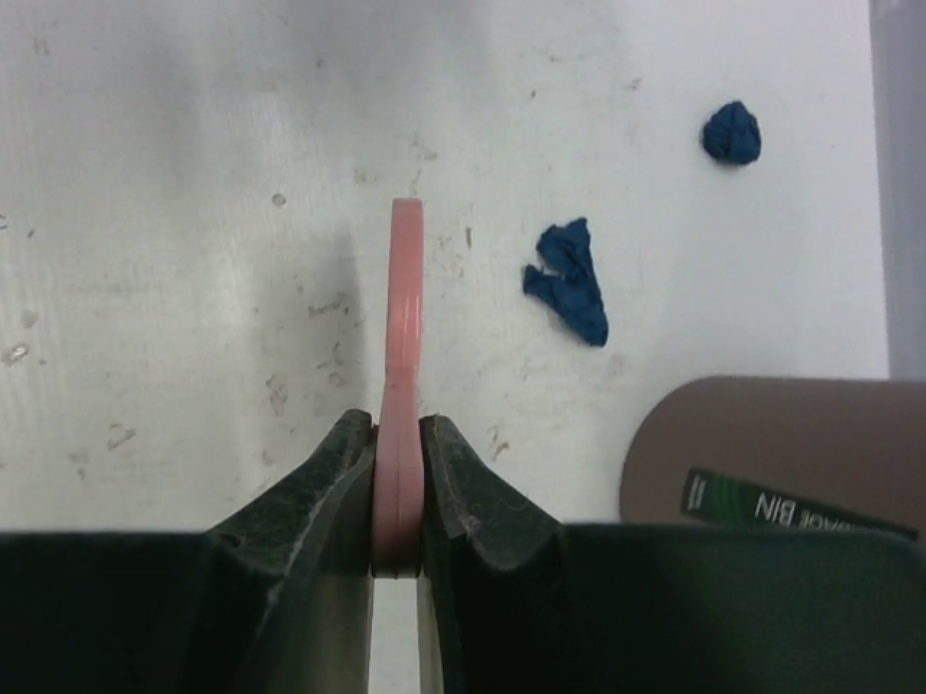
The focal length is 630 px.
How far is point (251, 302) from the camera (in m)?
0.325
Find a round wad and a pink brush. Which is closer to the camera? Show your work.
Round wad: at (734, 130), depth ~ 41.3 cm
Pink brush: at (407, 320), depth ~ 16.9 cm
Compare the depths: 16.9 < 41.3
Closer: pink brush
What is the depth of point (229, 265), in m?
0.322
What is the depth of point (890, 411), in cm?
27.8
